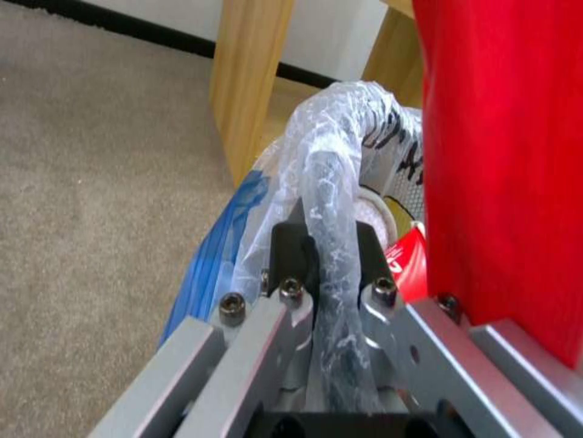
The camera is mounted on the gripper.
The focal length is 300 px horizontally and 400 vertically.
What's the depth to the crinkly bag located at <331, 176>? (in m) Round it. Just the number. 0.10
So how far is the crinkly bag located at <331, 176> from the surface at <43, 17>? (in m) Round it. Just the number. 1.12
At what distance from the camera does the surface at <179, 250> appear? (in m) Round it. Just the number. 0.53
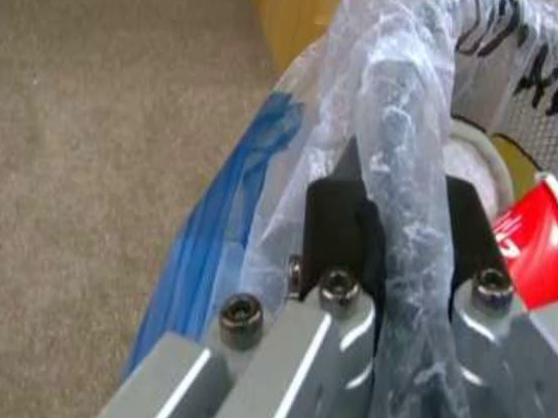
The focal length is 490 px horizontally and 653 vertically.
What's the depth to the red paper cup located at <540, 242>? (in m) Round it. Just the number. 0.17
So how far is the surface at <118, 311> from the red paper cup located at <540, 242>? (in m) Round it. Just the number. 0.38
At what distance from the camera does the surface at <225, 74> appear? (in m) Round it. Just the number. 0.68
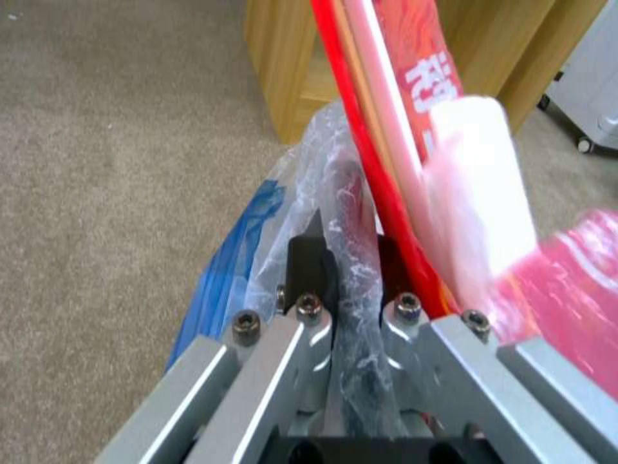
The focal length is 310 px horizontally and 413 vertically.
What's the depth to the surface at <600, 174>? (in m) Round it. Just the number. 1.25
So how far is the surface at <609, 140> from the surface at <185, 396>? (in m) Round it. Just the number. 1.80
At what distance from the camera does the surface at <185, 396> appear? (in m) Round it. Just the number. 0.07
